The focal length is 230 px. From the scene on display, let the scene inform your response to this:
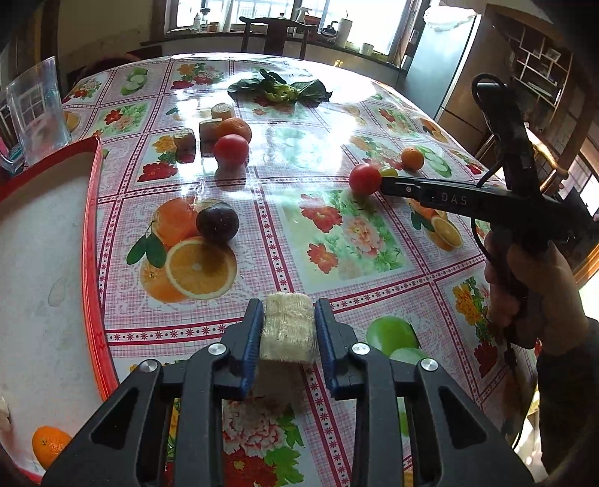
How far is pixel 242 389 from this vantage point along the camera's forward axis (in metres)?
0.064

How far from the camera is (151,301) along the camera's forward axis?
4.68 inches

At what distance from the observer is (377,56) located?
3.910ft

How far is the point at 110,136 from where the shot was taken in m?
0.215

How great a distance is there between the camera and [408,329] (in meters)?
0.138

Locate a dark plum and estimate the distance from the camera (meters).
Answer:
(217, 221), 0.139 meters

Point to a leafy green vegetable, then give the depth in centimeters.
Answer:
(279, 87), 29.9 centimeters

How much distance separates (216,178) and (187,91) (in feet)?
0.802

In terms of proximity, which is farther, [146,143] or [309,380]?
[146,143]

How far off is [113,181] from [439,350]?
31.7 centimetres

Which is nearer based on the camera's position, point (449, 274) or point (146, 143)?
point (449, 274)

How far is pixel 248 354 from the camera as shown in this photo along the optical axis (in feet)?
0.251

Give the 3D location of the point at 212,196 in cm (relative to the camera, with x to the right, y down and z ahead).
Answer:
(-6.2, -4.0, 17.8)

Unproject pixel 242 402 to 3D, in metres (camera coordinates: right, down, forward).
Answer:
(-0.023, 0.080, 0.097)

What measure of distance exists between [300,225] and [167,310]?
0.112 m

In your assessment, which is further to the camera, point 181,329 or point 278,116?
point 278,116

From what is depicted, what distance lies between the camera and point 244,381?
0.220 feet

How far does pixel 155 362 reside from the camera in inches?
2.57

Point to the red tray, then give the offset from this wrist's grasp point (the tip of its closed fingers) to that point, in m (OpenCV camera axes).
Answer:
[91, 239], offset (-0.135, -0.039, -0.014)

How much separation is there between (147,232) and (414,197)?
0.719ft

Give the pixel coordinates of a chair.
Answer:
(275, 36)

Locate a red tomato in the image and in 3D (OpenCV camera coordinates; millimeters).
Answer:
[231, 149], at (-49, -84, 185)

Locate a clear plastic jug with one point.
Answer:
(36, 109)
